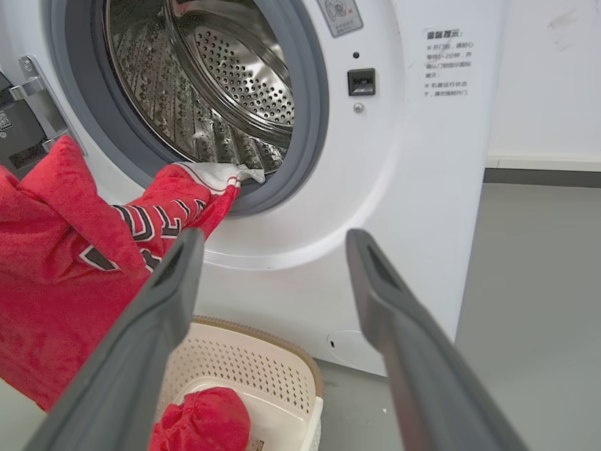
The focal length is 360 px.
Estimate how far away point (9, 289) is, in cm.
23.1
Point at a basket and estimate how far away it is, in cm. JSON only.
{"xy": [230, 355], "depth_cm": 58.3}
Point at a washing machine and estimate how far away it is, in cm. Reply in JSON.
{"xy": [298, 67], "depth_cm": 31.4}
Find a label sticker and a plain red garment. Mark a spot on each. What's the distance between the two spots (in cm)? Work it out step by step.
Label sticker: at (448, 62), depth ~ 25.1 cm
Plain red garment: at (203, 427), depth ~ 49.2 cm
Difference across the image ~ 45.4 cm
Depth difference = 49.2 - 25.1 = 24.1 cm
Distance = sqrt(difference across the image**2 + depth difference**2) = sqrt(45.4**2 + 24.1**2) = 51.4 cm
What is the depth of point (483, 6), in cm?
22.4
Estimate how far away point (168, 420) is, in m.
0.510
